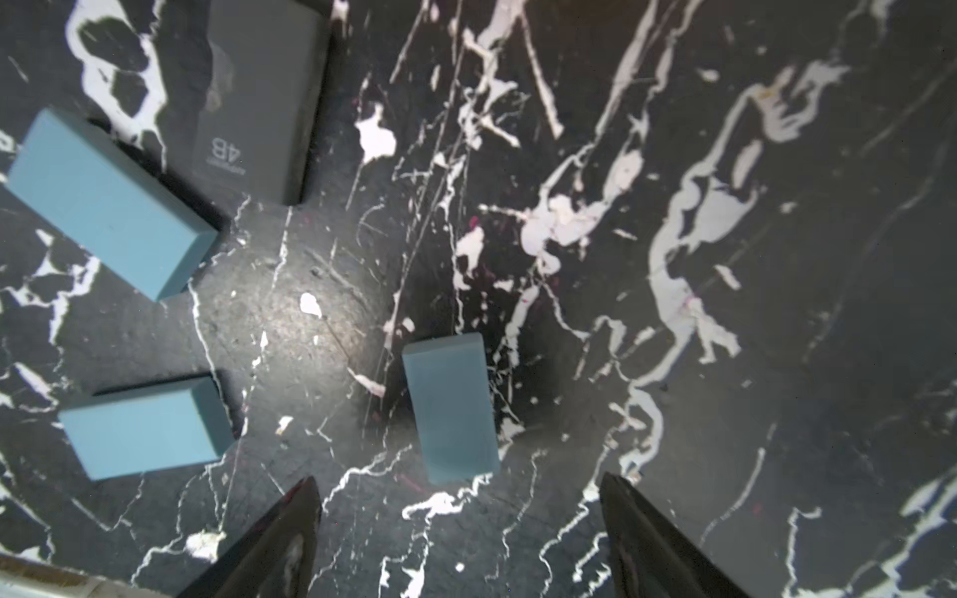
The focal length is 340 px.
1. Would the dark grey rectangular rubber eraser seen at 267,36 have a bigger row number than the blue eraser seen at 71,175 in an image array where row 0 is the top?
no
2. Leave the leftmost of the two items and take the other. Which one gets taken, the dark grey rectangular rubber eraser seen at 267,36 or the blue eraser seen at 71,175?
the dark grey rectangular rubber eraser
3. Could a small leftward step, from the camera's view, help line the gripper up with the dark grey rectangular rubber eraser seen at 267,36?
yes
